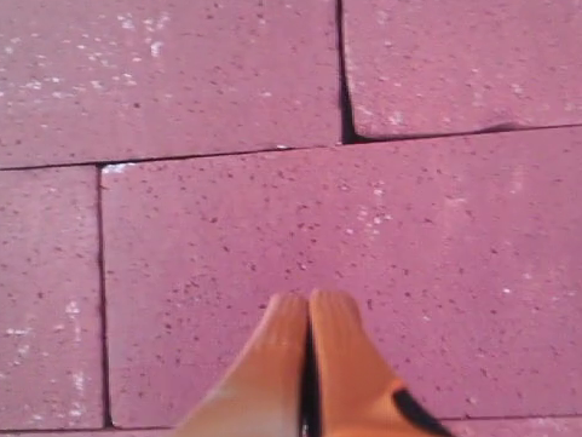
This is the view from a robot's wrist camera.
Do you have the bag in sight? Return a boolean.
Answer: False
